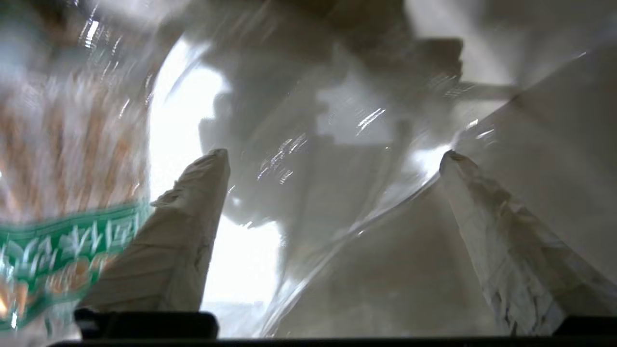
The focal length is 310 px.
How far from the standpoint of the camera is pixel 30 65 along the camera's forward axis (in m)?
0.121

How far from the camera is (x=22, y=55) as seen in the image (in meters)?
0.119

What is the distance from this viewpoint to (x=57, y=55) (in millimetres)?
125
